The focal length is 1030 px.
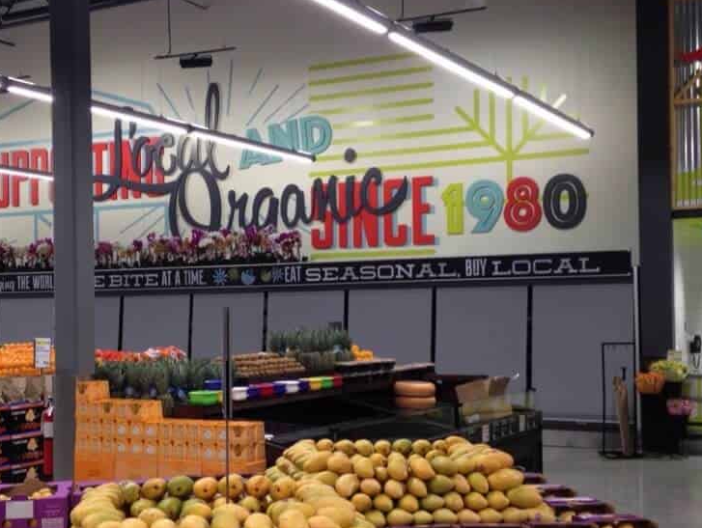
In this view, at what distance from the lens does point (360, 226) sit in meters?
15.2

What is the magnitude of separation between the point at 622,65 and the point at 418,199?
130 inches

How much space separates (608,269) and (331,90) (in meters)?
5.30

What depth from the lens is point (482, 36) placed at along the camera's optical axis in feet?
47.2

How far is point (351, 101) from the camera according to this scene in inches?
601

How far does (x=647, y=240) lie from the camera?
12178 millimetres

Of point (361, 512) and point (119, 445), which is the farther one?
point (119, 445)

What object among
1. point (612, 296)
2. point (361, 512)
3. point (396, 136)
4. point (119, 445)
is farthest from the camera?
point (396, 136)

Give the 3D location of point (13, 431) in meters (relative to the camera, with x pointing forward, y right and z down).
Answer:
(9.87, -3.30, 1.64)

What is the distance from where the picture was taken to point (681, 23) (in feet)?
39.8

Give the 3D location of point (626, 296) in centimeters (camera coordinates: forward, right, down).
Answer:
(1222, 324, 39)

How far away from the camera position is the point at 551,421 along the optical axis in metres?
12.6

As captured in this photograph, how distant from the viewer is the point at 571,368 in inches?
495

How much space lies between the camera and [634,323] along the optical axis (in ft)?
40.0

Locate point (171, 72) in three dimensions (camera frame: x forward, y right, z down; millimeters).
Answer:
(16643, -2927, -3112)

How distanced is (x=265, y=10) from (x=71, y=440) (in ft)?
31.2

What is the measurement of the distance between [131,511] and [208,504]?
0.87 ft

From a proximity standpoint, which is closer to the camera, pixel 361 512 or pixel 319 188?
pixel 361 512

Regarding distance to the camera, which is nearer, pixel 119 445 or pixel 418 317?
pixel 119 445

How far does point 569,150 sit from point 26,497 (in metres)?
10.6

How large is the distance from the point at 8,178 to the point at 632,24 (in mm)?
10873

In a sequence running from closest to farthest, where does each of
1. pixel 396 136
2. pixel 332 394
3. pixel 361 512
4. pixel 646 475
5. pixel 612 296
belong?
pixel 361 512 < pixel 332 394 < pixel 646 475 < pixel 612 296 < pixel 396 136

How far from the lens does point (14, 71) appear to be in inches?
714
